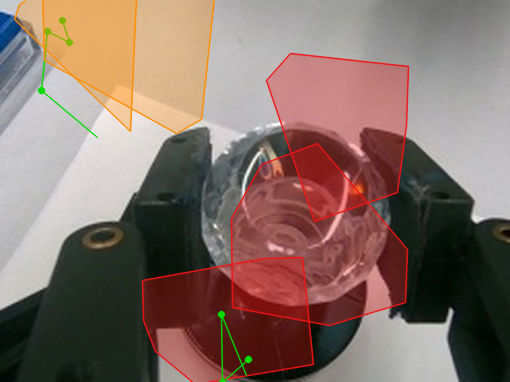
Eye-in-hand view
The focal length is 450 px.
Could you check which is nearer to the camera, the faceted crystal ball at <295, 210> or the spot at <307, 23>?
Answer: That's the faceted crystal ball at <295, 210>.
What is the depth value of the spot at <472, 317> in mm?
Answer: Estimated at 74 mm.
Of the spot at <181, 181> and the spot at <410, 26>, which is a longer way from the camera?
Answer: The spot at <410, 26>, it's more distant.
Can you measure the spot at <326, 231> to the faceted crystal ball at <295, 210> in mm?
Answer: Estimated: 7 mm.
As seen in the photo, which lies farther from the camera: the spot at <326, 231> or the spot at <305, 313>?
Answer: the spot at <305, 313>
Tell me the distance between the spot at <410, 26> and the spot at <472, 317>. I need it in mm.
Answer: 158 mm or so.
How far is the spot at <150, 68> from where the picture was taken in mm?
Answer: It's 171 mm away.
